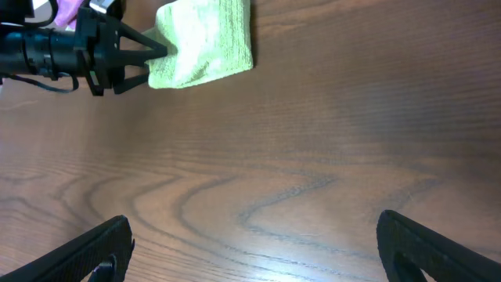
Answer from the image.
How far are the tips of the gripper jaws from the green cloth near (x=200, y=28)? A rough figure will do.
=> ~12 inches.
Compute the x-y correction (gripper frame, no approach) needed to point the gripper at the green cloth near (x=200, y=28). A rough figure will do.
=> Left 3 inches; up 3 inches.
